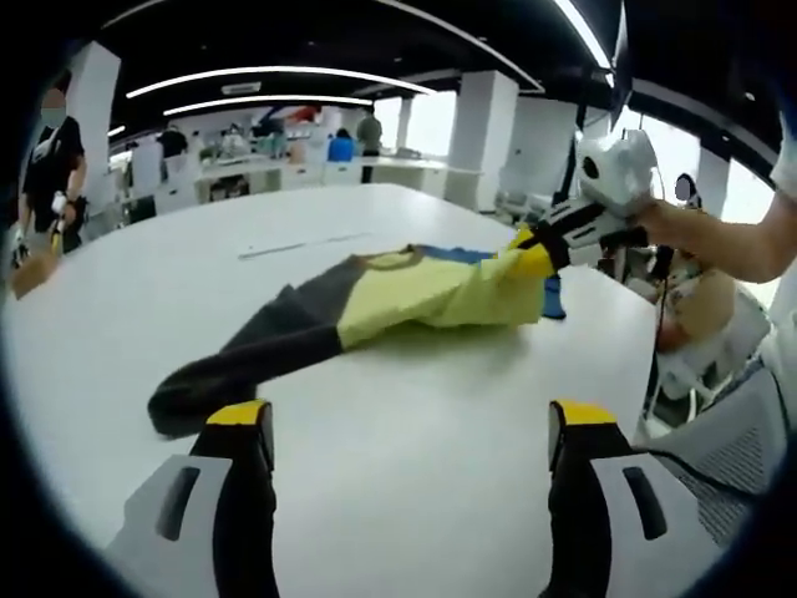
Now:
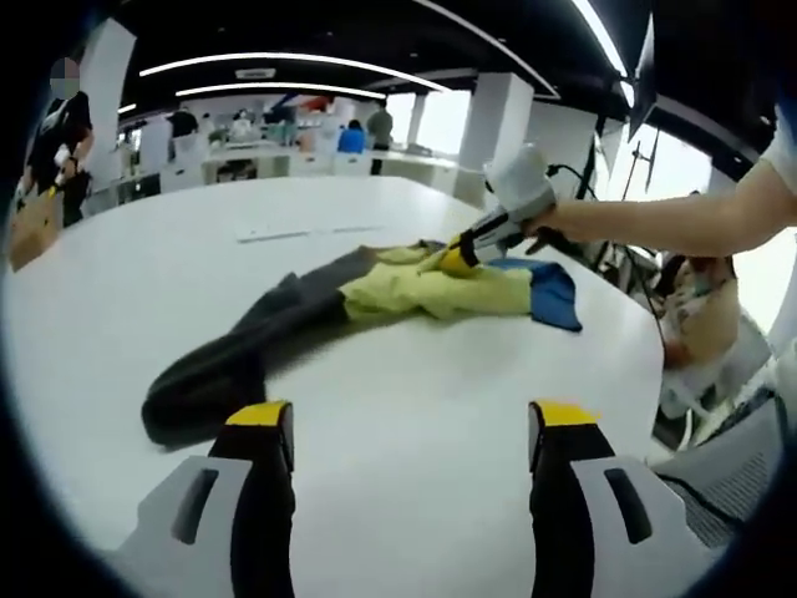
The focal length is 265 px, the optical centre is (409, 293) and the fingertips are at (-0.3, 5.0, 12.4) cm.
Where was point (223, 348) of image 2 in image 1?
[224, 357]
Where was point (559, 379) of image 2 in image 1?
[557, 373]
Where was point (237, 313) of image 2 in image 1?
[238, 325]
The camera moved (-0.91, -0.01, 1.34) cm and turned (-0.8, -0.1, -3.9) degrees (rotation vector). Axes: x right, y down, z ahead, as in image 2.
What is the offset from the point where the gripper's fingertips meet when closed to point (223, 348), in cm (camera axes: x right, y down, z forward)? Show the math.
Same point in image 1: (224, 357)
Lens distortion: too large to triangulate
Estimated depth ≈ 18.1 cm
Right of the camera ≈ -15.8 cm
Down from the camera ≈ 4.7 cm
Offset = (right, down, depth) − fingertips = (-15.8, 4.7, 18.1) − (-0.3, 5.0, 12.4) = (-15.5, -0.3, 5.7) cm
Would closing now pinch that exact spot? no
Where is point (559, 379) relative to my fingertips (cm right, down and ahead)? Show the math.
Same point in image 1: (557, 373)
Lens distortion: too large to triangulate
Estimated depth ≈ 23.9 cm
Right of the camera ≈ 16.1 cm
Down from the camera ≈ 9.2 cm
Offset = (right, down, depth) − fingertips = (16.1, 9.2, 23.9) − (-0.3, 5.0, 12.4) = (16.4, 4.2, 11.5) cm
Would closing now pinch that exact spot? no
